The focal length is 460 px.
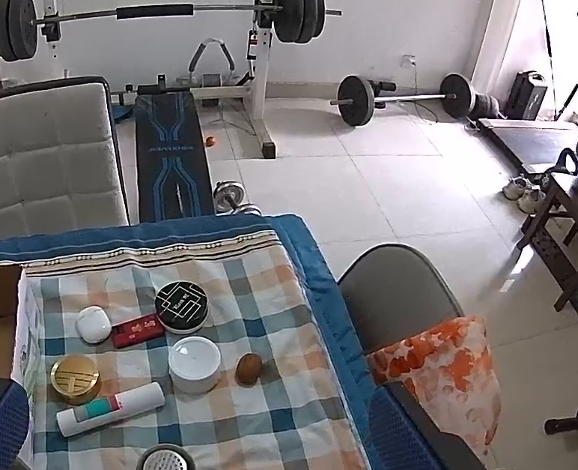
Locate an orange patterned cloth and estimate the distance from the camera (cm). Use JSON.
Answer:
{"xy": [443, 378], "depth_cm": 53.8}

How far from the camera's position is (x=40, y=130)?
2.986ft

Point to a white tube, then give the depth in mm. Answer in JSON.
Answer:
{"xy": [111, 408], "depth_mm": 487}

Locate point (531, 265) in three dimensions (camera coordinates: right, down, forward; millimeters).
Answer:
(1132, 124, 1913)

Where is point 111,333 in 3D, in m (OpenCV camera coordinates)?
(-0.240, 0.135, 0.584)

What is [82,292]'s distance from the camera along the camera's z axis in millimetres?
619

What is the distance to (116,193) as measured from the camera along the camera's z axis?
1071mm

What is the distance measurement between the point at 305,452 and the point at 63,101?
2.789ft

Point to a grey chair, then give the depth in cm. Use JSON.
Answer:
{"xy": [399, 299], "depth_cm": 64.4}

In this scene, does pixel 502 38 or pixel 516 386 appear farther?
pixel 502 38

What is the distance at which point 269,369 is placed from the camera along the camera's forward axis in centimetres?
58.0

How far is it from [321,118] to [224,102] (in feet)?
1.809

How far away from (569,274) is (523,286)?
0.316 m

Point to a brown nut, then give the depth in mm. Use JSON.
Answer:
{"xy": [248, 368], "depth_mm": 569}

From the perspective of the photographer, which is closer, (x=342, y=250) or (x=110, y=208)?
(x=110, y=208)

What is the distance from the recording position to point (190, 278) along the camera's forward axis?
666mm

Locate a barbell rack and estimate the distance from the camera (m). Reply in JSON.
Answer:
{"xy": [155, 10], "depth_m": 1.758}

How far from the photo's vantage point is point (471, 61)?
107.79 inches

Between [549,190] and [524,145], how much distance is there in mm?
920

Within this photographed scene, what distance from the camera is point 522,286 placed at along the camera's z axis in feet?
5.937

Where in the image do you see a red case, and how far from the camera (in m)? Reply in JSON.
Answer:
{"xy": [138, 331], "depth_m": 0.587}

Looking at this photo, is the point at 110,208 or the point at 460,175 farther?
the point at 460,175

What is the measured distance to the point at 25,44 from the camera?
5.228 ft
